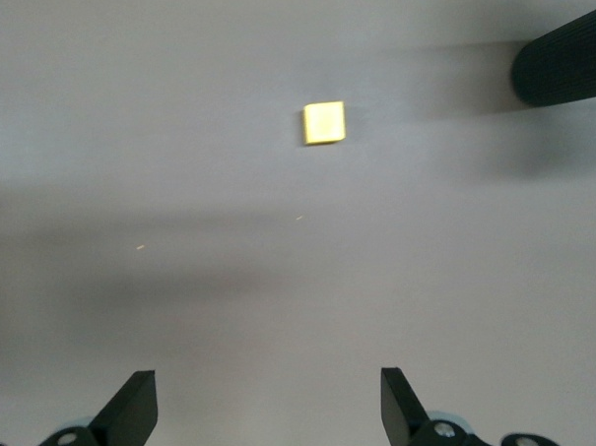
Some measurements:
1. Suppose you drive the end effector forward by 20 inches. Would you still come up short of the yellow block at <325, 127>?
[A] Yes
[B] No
[B] No
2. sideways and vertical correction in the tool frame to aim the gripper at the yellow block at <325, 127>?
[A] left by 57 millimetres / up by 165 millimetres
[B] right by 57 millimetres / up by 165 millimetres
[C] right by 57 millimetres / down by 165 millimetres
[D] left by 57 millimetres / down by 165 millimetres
[B] right by 57 millimetres / up by 165 millimetres
